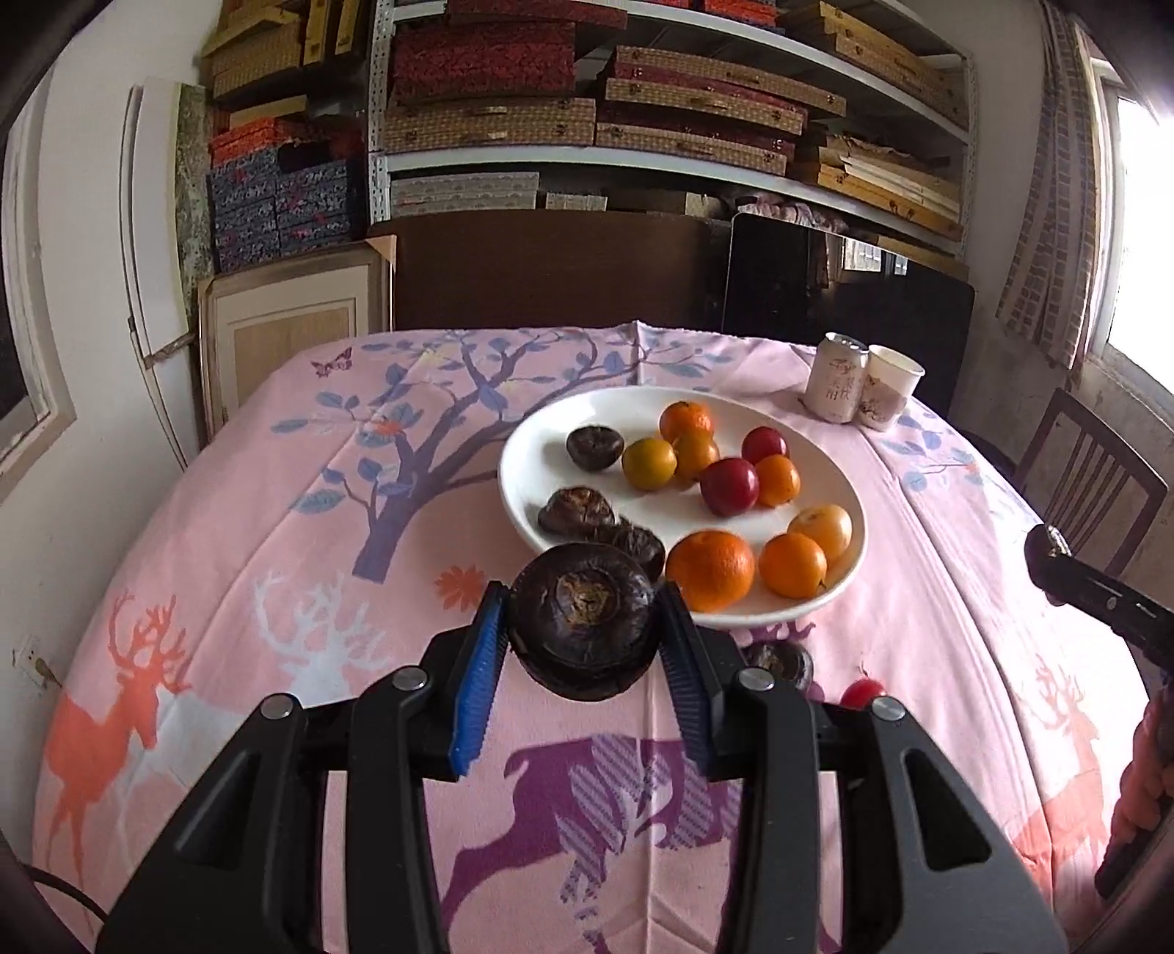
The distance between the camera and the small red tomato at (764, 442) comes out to 13 in.
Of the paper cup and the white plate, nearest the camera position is the white plate.
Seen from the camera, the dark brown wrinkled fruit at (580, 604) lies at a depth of 4 in.
